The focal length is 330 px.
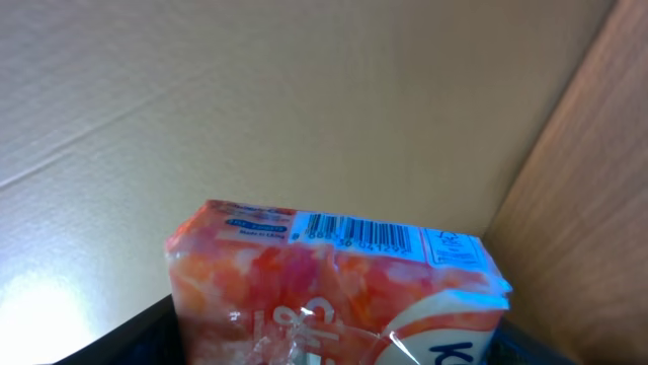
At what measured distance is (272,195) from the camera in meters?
0.302

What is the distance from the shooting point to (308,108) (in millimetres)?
221

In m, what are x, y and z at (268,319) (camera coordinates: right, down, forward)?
(-0.011, 0.028, 0.067)

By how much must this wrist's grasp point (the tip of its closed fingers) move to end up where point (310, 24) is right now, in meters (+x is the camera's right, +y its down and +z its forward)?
(-0.005, -0.115, 0.073)

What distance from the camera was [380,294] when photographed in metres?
0.063

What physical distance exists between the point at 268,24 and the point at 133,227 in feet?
0.657

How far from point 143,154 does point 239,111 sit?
0.065 meters

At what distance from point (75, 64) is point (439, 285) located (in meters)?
0.168

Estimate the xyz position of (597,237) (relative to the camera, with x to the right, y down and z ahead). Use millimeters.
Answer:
(306, 62, 359)

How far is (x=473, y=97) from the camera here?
281mm

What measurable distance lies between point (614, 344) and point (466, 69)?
0.446m

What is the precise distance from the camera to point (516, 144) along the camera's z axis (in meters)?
0.404

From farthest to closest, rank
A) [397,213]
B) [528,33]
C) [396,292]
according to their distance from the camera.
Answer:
[397,213], [528,33], [396,292]

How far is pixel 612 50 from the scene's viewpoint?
0.794 ft

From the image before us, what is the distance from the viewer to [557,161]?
36.7 cm

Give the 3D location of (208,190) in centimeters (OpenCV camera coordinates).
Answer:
(-8.9, 0.7, 25.9)

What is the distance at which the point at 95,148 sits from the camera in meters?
0.185

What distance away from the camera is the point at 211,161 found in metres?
0.231

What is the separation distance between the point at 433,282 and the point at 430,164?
0.325m

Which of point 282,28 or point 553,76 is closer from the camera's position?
point 282,28

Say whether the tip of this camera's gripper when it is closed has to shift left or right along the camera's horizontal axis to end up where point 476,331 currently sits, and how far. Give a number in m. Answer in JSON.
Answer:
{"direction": "right", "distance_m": 0.030}

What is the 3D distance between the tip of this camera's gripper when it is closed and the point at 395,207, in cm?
36.6

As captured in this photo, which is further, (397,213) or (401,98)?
(397,213)

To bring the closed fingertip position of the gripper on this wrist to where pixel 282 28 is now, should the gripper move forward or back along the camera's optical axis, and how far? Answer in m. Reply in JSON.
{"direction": "forward", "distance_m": 0.069}

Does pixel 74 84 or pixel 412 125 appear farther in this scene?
pixel 412 125

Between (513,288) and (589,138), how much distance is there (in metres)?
0.547

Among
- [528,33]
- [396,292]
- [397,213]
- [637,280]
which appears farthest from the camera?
[397,213]
